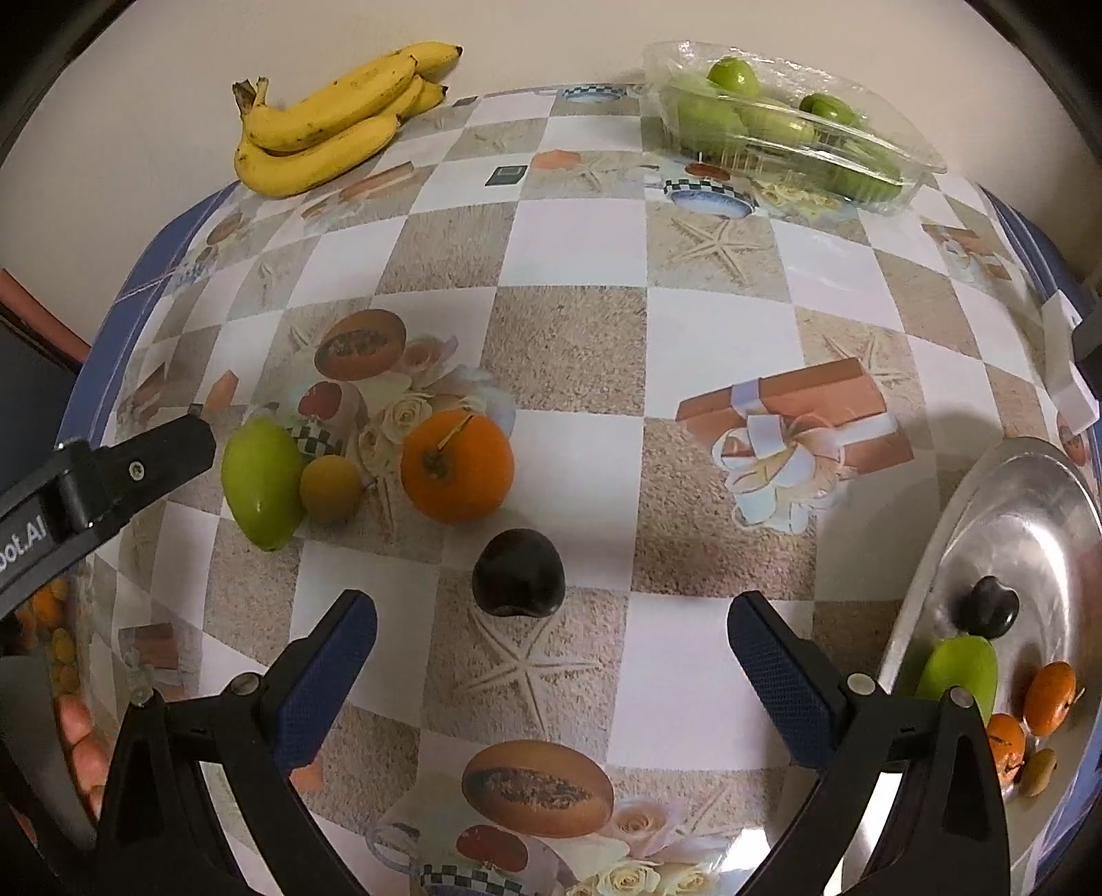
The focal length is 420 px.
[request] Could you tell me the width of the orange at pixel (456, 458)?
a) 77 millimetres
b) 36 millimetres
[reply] b)
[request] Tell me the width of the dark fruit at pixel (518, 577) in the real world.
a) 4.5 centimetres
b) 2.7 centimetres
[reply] b)
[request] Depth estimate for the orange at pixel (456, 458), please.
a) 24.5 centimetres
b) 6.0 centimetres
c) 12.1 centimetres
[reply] c)
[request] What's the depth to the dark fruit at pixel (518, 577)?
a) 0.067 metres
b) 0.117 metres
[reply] b)
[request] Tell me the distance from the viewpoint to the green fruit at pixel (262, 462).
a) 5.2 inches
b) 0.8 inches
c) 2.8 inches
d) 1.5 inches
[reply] a)
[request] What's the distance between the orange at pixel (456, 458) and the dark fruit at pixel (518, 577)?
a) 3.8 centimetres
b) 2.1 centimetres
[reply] a)
